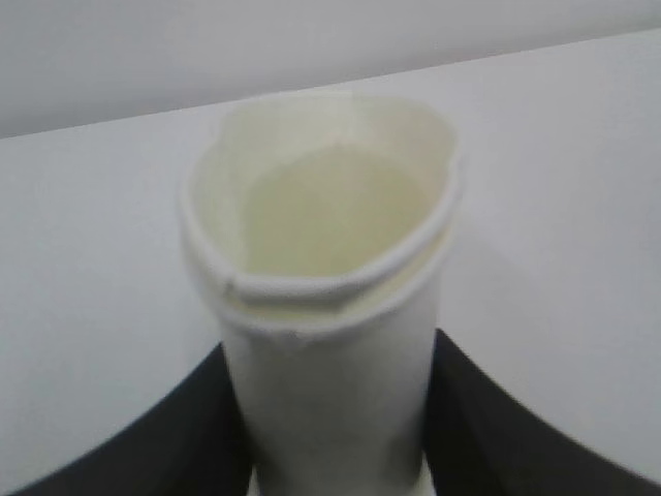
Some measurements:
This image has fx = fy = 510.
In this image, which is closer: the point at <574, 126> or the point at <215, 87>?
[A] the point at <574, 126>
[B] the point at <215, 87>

A

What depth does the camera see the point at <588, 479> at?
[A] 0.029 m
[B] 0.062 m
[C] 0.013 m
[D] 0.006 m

B

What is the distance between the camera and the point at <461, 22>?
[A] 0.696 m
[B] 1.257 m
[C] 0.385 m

C

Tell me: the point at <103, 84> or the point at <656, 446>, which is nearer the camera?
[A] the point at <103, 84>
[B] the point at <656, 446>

B

